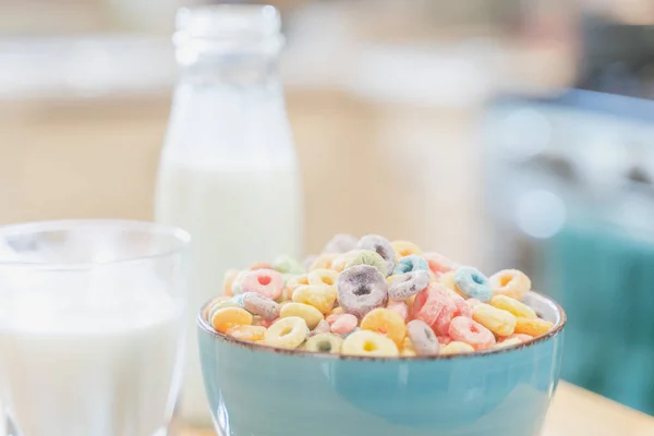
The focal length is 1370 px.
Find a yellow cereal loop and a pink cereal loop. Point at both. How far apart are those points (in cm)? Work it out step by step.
Yellow cereal loop: at (370, 344), depth: about 43.4 cm
Pink cereal loop: at (471, 332), depth: about 44.4 cm
Difference in the image plane: about 3.3 cm
Depth difference = 44.4 - 43.4 = 1.0 cm
Distance = sqrt(difference in the image plane^2 + depth difference^2) = sqrt(3.3^2 + 1.0^2) = 3.4 cm
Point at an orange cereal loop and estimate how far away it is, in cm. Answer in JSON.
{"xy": [385, 324], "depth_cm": 43.9}
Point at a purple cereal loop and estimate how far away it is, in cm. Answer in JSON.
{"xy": [361, 290], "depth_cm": 45.4}
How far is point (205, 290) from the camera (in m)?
0.588
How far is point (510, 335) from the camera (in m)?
0.457
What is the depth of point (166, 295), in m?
0.508
